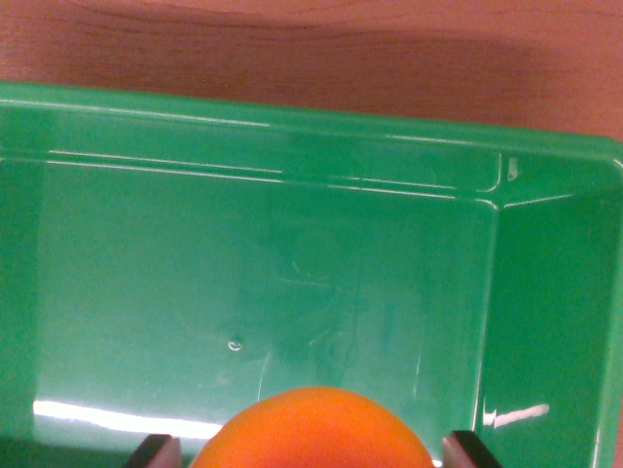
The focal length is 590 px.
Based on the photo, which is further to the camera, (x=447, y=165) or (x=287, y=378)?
(x=287, y=378)

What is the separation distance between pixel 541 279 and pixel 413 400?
0.129 m

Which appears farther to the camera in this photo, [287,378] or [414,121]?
[287,378]

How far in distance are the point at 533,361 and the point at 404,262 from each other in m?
0.104

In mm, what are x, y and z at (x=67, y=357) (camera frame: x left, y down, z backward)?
(173, 81, -418)

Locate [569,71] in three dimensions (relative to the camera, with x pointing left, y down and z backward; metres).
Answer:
(-0.171, -0.114, -0.404)

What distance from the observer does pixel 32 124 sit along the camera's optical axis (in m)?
0.319

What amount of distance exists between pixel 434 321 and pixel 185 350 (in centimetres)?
17.5

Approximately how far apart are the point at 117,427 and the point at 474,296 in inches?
10.49

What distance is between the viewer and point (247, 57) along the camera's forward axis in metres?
0.403

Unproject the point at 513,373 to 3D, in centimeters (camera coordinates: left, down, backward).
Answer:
(-12.5, 8.4, -37.9)

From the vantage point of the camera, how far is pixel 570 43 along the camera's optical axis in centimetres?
40.2

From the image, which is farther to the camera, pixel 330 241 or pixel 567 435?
pixel 330 241

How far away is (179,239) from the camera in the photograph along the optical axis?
0.411 meters

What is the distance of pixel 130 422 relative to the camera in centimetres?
42.2

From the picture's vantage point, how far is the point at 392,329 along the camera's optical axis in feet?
1.365

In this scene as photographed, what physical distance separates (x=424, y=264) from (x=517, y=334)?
7.5 cm

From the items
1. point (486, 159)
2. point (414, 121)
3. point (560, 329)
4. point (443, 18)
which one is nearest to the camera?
point (414, 121)

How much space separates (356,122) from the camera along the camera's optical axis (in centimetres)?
27.6

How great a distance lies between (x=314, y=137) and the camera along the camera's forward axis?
0.288 m

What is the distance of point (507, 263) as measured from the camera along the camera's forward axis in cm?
39.3

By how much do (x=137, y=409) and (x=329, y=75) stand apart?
26.7 cm

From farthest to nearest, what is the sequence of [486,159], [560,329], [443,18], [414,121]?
1. [443,18]
2. [560,329]
3. [486,159]
4. [414,121]
